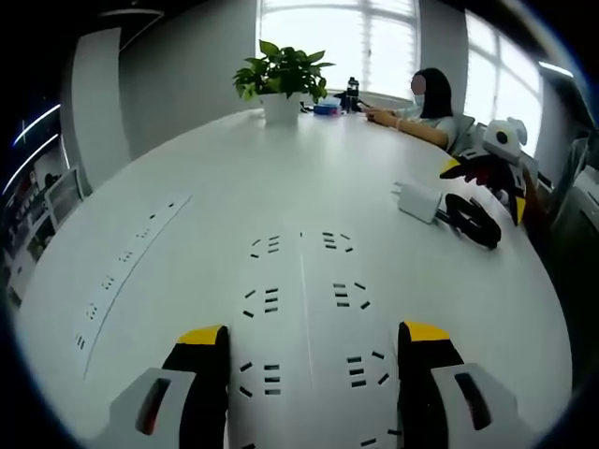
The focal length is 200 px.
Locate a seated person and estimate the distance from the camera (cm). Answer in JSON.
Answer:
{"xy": [426, 103], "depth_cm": 64.4}

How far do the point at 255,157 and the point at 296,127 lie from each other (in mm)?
311

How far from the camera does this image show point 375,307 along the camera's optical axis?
0.337 ft

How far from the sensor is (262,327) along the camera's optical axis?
0.303ft

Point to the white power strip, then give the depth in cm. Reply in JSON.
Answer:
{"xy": [304, 299], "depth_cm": 10.3}

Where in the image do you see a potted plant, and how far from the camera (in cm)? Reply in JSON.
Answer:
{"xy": [281, 79], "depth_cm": 50.8}

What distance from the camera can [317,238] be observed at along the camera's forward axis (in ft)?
0.473

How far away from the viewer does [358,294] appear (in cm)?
10.8

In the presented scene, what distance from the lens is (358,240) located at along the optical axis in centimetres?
18.5

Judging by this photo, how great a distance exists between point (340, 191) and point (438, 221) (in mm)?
136

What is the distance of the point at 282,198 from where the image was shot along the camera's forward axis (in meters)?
0.241

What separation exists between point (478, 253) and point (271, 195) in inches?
10.54

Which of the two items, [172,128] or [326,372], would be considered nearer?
[326,372]

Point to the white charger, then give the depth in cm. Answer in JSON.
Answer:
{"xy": [416, 199], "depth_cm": 19.8}

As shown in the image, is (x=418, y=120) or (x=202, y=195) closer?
(x=202, y=195)

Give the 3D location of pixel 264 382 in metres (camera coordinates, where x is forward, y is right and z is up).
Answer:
(0.068, -0.019, -0.064)

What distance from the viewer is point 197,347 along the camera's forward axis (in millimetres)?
73

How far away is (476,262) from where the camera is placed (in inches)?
6.25

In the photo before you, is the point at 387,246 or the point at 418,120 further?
the point at 418,120

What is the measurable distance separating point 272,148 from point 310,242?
1.112 feet

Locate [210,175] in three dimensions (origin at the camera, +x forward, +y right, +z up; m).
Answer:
(0.308, -0.173, 0.106)
